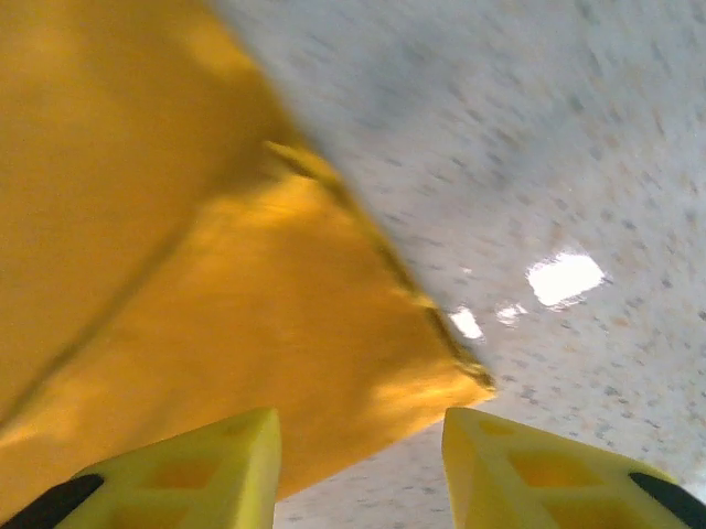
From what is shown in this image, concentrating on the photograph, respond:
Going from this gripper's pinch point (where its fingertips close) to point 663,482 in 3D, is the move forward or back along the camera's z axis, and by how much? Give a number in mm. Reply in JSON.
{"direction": "back", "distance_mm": 33}

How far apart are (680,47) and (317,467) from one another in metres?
0.19

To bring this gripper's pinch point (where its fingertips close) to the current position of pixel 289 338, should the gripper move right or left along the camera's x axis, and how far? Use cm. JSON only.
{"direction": "left", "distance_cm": 2.5}

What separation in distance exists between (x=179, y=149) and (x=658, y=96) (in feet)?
0.46

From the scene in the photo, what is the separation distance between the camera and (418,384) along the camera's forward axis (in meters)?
0.16

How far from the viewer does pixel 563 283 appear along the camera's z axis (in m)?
0.14

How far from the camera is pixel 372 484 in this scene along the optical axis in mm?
182

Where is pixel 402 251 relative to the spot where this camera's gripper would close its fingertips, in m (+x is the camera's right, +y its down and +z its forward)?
(0.014, -0.040, 0.049)

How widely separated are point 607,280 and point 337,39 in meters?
0.11

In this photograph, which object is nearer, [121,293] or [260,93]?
[260,93]

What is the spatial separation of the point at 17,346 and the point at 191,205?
0.11m

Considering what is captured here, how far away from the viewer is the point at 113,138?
0.14 meters

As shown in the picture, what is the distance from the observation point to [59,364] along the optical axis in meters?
0.18

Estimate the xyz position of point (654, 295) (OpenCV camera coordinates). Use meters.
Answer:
(0.096, 0.009, 0.136)

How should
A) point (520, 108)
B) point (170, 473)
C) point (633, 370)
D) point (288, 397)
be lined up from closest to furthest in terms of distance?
point (170, 473) → point (520, 108) → point (633, 370) → point (288, 397)

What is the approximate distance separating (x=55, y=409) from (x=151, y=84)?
15.0 cm

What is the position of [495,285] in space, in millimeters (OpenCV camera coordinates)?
(46, 6, 142)

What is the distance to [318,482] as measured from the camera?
7.25 inches

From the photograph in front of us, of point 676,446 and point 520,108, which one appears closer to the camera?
point 520,108

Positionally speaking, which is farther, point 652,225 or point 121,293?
point 121,293

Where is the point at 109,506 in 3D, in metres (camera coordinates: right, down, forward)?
(-0.033, 0.032, 0.057)

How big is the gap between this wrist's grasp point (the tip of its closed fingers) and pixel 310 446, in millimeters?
95

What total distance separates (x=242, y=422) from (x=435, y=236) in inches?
3.30

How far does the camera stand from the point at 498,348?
0.15 metres

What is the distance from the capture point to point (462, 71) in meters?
0.12

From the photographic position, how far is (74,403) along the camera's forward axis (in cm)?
18.7

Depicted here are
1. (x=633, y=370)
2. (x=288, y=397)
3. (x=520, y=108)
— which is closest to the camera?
(x=520, y=108)
